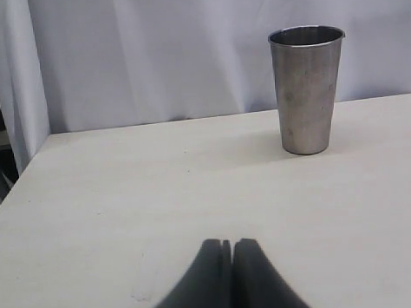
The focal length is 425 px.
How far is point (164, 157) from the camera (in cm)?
58.4
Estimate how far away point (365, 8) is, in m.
0.621
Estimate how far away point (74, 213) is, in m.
0.490
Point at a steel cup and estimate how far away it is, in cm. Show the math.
Pixel: (306, 90)
Edge pixels: (305, 26), (321, 151)
Size in the image = √((321 - 305)² + (151 - 26)²) = 126 px
Real size ≈ 15.7 cm
Depth = focal length × real size / size in the image = 425 × 15.7 / 126 = 53.0 cm
